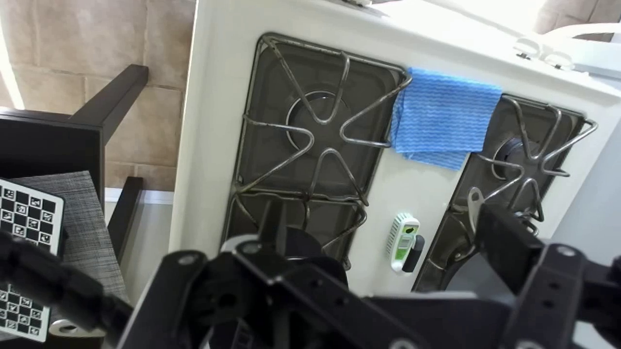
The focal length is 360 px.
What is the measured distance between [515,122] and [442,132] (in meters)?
0.161

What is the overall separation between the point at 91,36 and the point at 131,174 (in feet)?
1.469

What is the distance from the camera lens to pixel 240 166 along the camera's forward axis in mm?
499

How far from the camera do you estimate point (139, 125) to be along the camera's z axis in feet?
3.842

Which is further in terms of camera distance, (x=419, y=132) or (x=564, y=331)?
(x=419, y=132)

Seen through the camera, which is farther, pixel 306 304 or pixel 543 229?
pixel 543 229

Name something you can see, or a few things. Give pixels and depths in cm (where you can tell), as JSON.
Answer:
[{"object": "brush", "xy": [404, 242], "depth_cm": 60.4}, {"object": "pan", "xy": [485, 274]}]

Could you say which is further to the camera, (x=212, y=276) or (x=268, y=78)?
(x=268, y=78)

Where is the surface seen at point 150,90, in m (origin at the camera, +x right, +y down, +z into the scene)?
(-0.520, -0.271, 1.134)

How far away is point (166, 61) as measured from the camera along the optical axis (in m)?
1.109

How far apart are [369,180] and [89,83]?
975 mm

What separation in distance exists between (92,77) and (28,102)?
0.667ft

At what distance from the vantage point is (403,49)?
487 millimetres

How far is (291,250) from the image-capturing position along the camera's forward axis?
1.499 ft

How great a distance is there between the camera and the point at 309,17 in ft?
1.433

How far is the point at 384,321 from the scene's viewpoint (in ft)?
0.246

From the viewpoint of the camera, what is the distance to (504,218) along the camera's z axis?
0.453 feet

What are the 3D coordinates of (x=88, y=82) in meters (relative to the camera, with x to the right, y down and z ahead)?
(-0.686, -0.285, 1.087)
